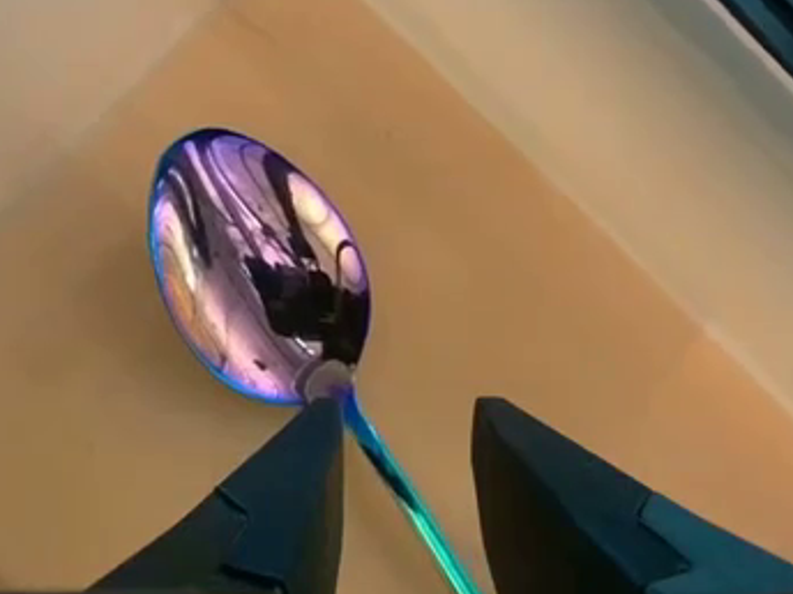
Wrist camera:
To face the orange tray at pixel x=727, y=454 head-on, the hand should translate nine centimetres right and five centimetres down.
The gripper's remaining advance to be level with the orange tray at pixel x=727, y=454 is eight centimetres.
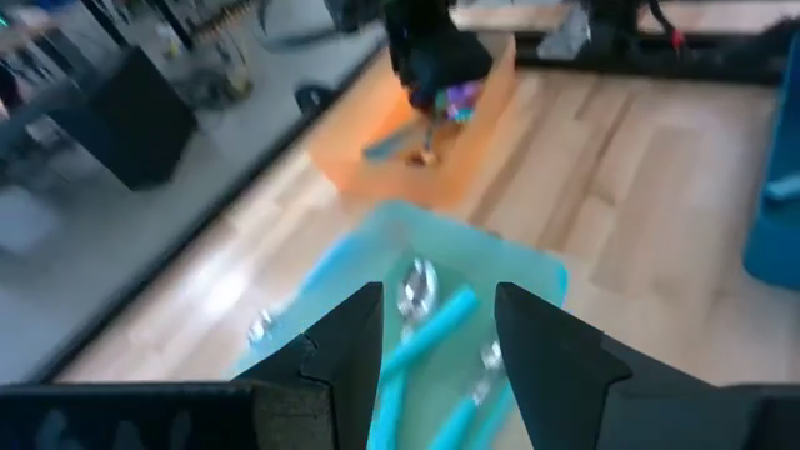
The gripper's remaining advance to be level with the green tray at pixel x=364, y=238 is twenty-eight centimetres.
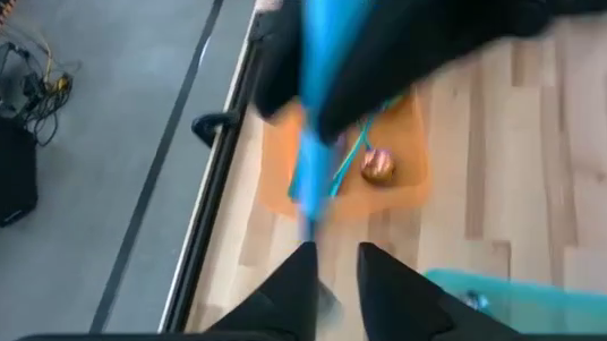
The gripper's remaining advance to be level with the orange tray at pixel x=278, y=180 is thirty-eight centimetres.
